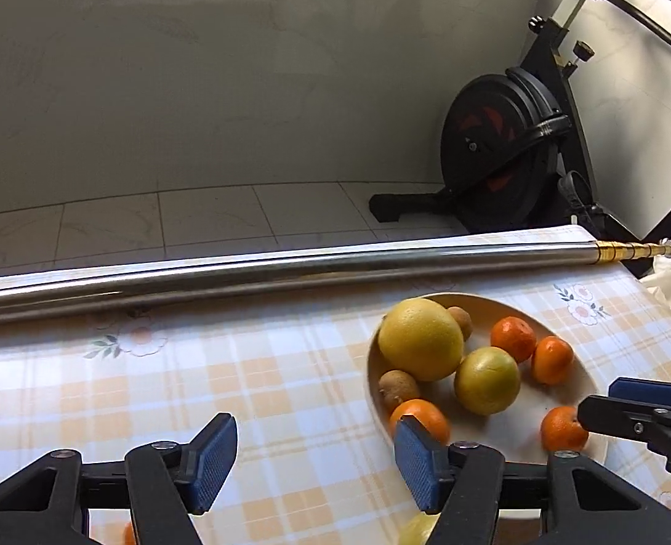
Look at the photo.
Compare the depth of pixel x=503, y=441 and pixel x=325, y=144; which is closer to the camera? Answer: pixel x=503, y=441
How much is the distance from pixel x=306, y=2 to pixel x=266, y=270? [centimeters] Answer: 105.1
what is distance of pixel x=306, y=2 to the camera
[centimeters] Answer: 110.7
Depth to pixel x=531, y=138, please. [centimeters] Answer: 107.6
